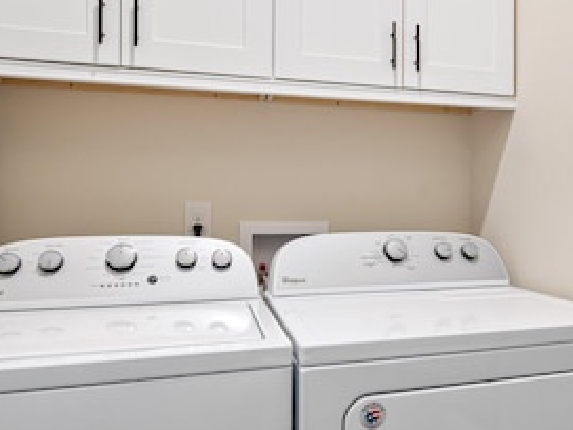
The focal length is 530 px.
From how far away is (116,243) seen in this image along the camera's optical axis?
5.01 feet

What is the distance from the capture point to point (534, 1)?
1.50 m

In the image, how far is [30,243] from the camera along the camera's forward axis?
151 cm

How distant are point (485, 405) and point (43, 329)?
90 cm

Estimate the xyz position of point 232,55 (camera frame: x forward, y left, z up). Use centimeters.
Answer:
(151, 13, 44)

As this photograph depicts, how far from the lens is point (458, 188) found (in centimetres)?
196

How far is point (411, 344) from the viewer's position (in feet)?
3.15

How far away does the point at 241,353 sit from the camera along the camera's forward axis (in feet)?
3.09

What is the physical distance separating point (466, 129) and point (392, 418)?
134 cm

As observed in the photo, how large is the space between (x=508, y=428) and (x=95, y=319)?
918 mm

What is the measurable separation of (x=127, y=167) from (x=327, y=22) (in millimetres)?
777

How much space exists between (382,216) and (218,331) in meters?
0.98

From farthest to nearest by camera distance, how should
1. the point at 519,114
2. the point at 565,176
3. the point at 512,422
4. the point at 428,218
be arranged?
the point at 428,218
the point at 519,114
the point at 565,176
the point at 512,422

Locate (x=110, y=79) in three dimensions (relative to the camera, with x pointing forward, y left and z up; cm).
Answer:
(147, 43, 35)

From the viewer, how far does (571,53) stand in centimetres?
132

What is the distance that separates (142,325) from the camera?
118cm

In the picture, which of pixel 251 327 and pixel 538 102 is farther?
pixel 538 102

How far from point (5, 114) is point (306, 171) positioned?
2.97ft

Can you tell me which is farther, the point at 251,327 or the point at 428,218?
the point at 428,218

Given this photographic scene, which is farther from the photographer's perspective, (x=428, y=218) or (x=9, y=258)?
(x=428, y=218)

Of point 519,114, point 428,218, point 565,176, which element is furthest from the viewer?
point 428,218

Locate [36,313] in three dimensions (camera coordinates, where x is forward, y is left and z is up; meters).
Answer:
(1.39, 0.56, -0.23)

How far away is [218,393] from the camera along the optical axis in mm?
934
